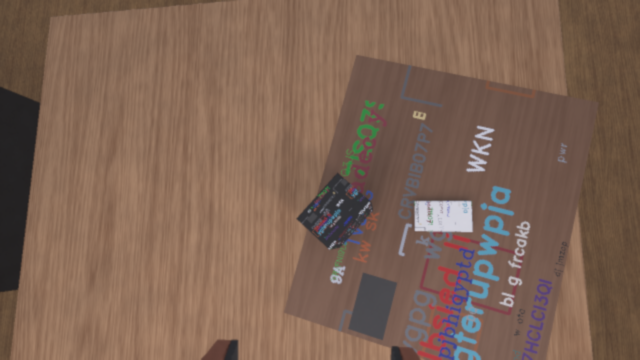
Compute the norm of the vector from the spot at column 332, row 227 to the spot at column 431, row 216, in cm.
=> 15
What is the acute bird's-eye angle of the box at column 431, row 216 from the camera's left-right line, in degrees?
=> 1
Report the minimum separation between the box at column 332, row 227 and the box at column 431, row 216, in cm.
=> 5
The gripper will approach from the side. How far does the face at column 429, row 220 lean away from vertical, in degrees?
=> 90
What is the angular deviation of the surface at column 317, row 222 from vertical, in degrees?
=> 90
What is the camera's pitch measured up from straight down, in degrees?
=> 12
